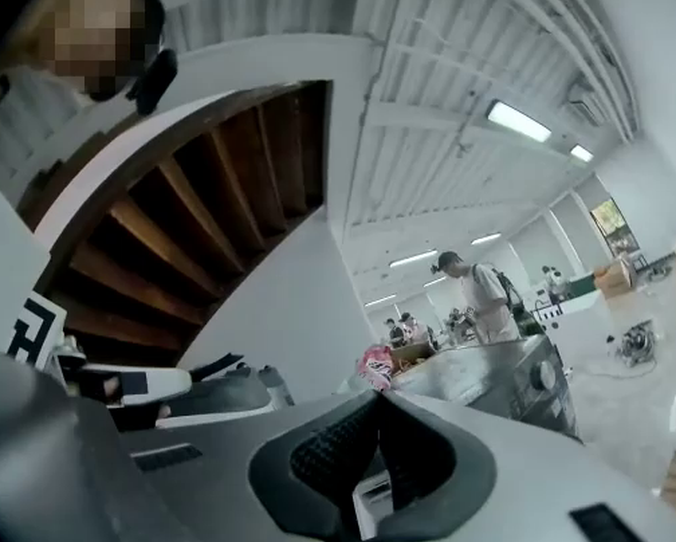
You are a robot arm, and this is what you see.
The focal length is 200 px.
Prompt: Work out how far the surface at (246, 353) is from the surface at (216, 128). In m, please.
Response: ~1.665m.

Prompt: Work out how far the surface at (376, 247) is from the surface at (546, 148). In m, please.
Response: ~3.360m.

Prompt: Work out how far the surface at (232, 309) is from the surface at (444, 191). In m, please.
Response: ~3.155m.

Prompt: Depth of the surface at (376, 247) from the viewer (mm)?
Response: ~3796mm.

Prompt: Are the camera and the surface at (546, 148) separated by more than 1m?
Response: Yep.

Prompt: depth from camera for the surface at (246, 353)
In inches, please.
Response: ~67.1in.

